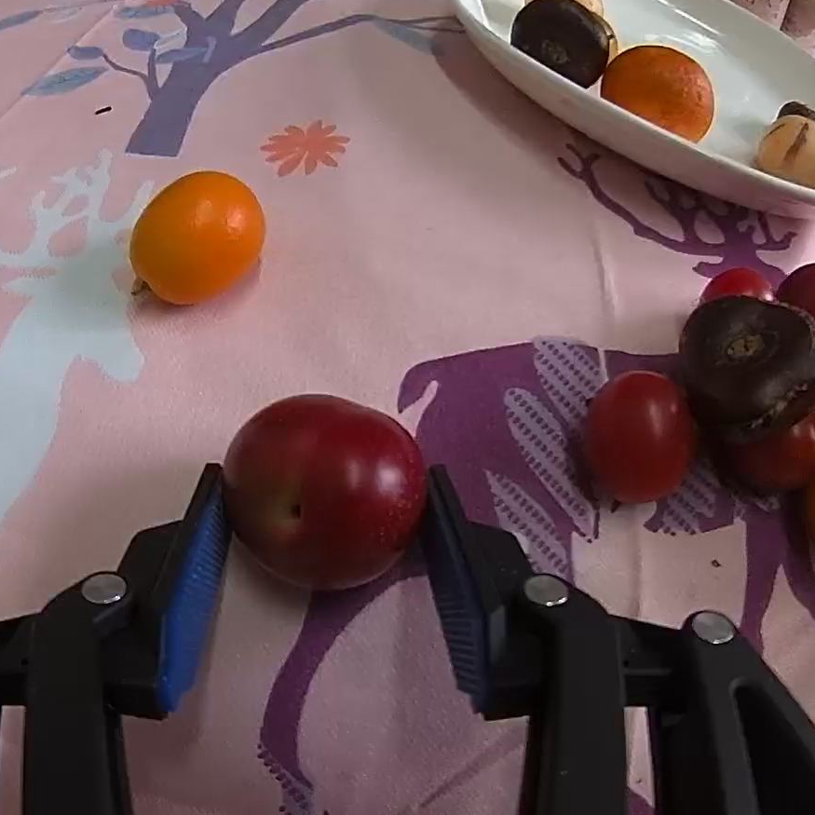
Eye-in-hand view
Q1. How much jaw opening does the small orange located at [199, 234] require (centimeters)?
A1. 4.1cm

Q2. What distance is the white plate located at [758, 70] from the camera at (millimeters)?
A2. 254mm

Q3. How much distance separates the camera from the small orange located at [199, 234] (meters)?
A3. 0.151m

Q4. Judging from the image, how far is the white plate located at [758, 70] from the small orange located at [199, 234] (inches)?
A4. 14.0in

